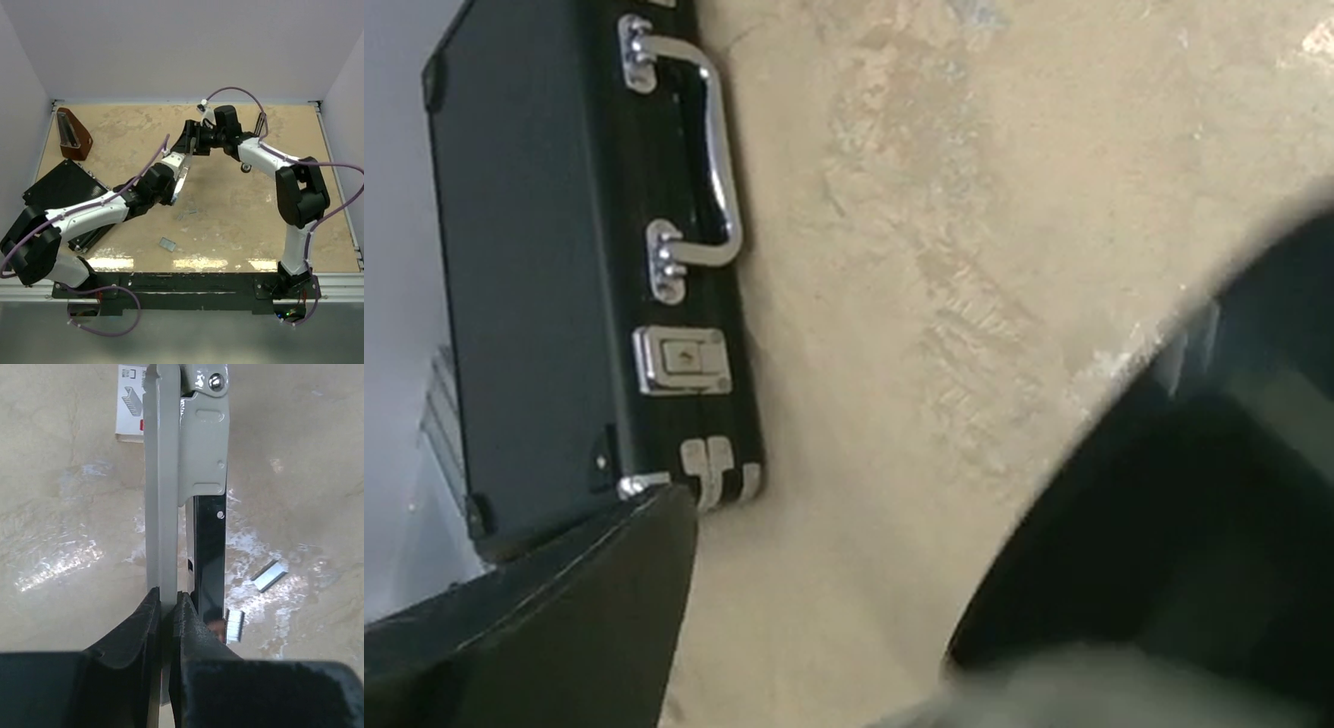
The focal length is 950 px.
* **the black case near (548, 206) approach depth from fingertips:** 25.0 cm
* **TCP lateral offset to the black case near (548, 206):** left: 17.4 cm
